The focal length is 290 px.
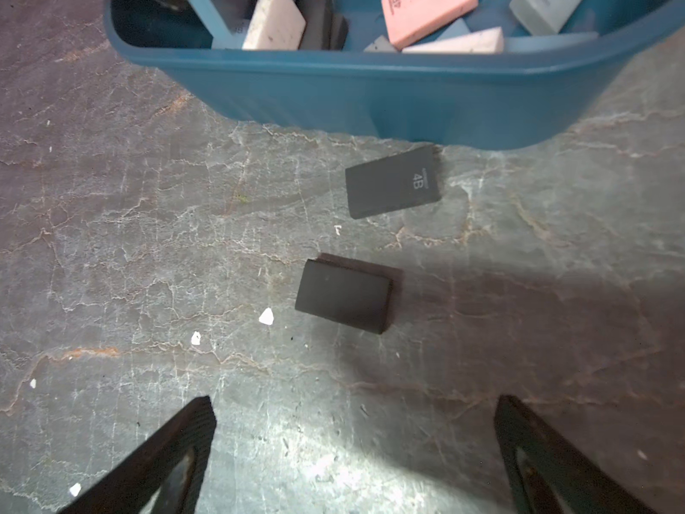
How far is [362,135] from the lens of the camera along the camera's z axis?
5.88 inches

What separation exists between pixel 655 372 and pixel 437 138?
0.119m

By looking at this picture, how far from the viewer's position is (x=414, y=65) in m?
0.083

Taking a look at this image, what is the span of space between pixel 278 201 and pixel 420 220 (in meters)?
0.084

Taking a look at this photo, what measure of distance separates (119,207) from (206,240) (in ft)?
0.292

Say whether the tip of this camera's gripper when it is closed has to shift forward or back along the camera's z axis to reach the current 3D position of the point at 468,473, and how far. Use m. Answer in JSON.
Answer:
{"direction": "forward", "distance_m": 0.021}

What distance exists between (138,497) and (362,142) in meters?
0.155

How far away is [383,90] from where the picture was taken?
0.332 ft

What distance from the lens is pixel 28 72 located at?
0.991 feet

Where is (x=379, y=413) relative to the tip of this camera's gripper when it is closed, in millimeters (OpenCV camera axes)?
(13, 17, 36)

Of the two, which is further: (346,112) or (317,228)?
(317,228)

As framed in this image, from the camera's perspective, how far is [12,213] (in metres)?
0.263

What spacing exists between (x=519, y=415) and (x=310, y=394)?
0.309 feet

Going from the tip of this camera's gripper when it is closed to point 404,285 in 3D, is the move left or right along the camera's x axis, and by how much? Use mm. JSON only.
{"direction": "right", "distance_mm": 26}

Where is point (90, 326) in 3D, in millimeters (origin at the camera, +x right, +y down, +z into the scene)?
(-173, 44, 205)

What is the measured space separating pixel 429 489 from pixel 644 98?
18.1cm

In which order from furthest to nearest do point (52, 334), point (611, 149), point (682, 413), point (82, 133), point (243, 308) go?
point (82, 133)
point (52, 334)
point (243, 308)
point (611, 149)
point (682, 413)

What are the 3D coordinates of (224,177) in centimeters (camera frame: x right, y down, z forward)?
(-7.6, -4.9, 18.9)

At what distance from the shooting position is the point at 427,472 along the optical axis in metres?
0.122

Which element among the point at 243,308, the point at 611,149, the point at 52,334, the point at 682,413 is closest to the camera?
the point at 682,413

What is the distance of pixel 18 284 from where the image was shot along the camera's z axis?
0.791 ft

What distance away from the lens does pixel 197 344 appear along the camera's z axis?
173 mm

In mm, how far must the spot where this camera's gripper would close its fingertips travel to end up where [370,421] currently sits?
43

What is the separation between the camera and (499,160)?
0.134 meters

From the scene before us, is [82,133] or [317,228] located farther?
[82,133]

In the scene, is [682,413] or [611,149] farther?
[611,149]

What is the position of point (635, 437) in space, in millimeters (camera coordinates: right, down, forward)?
(107, 61, 102)
